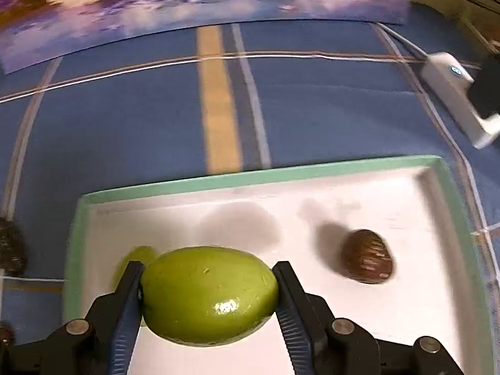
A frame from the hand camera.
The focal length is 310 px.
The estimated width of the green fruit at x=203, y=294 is 47 millimetres.
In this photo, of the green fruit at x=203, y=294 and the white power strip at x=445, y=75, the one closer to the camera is the green fruit.
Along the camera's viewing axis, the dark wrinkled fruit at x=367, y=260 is 177 millimetres out.
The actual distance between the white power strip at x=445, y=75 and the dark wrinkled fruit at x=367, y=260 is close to 249 millimetres.
